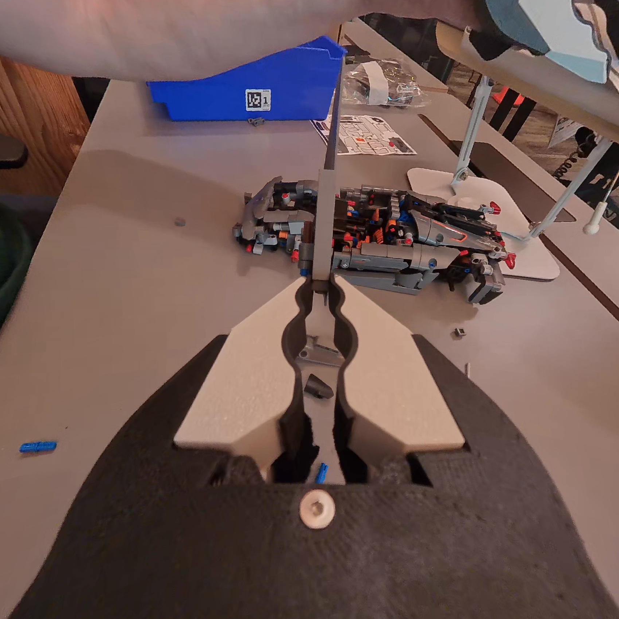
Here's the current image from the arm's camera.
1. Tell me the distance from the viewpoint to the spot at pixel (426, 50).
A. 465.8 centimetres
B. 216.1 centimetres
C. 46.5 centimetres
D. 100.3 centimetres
B.
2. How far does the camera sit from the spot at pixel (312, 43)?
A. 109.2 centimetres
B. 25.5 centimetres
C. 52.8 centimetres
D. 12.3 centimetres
C.
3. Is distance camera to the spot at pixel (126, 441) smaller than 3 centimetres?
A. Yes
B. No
B.
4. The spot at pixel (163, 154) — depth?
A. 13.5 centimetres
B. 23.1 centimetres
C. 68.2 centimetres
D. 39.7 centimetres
D.
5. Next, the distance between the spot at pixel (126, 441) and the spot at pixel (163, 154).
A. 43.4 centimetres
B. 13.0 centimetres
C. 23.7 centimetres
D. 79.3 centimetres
A.
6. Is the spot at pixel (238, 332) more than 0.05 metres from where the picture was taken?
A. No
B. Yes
B.
